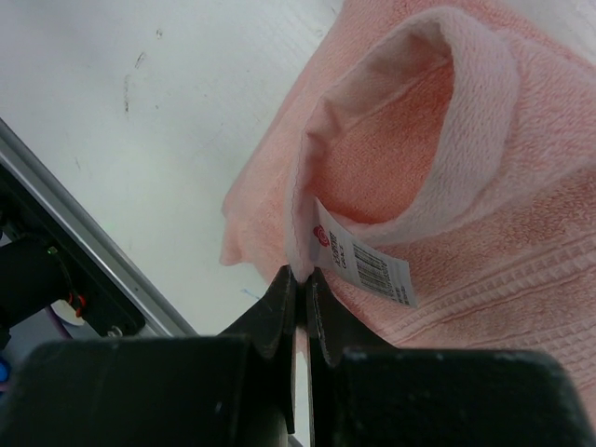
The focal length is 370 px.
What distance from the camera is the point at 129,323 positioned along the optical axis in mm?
317

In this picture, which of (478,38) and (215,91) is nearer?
(478,38)

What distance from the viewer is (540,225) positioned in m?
0.12

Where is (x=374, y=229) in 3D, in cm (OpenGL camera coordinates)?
(2.4, 0.0, -12.9)

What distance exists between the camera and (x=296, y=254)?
13.1 centimetres

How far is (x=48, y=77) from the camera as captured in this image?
0.25 m

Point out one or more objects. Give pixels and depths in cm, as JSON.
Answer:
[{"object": "white barcode tag", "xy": [368, 254], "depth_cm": 13.1}, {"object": "pink towel", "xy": [484, 214], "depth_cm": 12.5}]

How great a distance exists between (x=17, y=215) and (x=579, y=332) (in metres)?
0.41

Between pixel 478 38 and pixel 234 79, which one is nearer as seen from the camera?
pixel 478 38

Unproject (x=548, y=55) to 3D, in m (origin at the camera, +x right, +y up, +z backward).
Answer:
(0.073, 0.052, -0.108)

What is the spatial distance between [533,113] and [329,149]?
0.220 ft

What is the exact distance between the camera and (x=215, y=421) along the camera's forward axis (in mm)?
30

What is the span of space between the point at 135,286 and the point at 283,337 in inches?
10.66

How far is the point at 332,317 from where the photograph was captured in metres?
0.09

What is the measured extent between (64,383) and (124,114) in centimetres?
23.4

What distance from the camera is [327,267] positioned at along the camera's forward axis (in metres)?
0.14

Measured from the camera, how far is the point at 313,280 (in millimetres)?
124

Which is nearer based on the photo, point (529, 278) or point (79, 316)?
point (529, 278)
